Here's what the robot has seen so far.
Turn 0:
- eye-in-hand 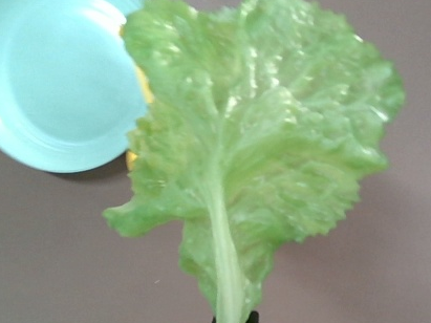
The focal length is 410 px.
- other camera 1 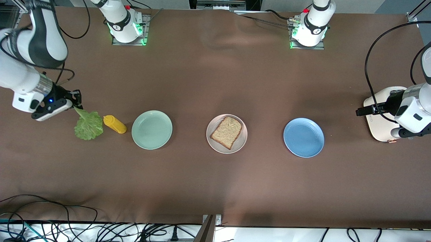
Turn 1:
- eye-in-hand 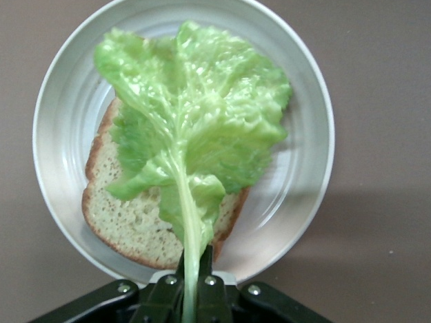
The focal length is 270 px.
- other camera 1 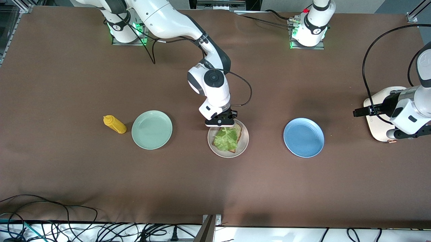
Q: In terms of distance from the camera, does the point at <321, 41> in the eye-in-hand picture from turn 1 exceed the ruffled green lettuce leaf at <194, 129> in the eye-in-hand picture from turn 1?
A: Yes
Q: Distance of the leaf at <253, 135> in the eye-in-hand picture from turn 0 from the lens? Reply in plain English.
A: The estimated depth of the leaf at <253, 135> in the eye-in-hand picture from turn 0 from the camera is 15.7 cm.
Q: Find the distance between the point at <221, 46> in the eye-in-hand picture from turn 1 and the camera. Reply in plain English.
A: Seen from the camera, the point at <221, 46> in the eye-in-hand picture from turn 1 lies at a depth of 16.0 cm.
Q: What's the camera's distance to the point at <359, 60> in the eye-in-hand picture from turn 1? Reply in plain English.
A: Seen from the camera, the point at <359, 60> in the eye-in-hand picture from turn 1 lies at a depth of 18.1 cm.
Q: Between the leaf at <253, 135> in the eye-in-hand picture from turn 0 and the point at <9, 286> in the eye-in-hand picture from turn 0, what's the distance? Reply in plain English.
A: A string stretched from the leaf at <253, 135> in the eye-in-hand picture from turn 0 to the point at <9, 286> in the eye-in-hand picture from turn 0 would measure 38.8 cm.
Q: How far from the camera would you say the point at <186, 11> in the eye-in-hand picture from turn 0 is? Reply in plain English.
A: The z-distance from the camera to the point at <186, 11> in the eye-in-hand picture from turn 0 is 16.7 cm.
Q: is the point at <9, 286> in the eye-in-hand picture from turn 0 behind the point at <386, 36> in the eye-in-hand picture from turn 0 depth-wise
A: Yes
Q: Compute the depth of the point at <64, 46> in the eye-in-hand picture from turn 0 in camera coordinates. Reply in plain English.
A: The point at <64, 46> in the eye-in-hand picture from turn 0 sits 41.0 cm from the camera.
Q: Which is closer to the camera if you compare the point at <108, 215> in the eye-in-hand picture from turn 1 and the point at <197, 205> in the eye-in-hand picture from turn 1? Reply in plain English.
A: The point at <108, 215> in the eye-in-hand picture from turn 1 and the point at <197, 205> in the eye-in-hand picture from turn 1 differ in depth, and the closer of them is the point at <197, 205> in the eye-in-hand picture from turn 1.
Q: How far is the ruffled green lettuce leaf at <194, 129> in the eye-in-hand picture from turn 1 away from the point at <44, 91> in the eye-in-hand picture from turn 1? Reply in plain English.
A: The segment joining the ruffled green lettuce leaf at <194, 129> in the eye-in-hand picture from turn 1 and the point at <44, 91> in the eye-in-hand picture from turn 1 has a length of 11.8 cm.
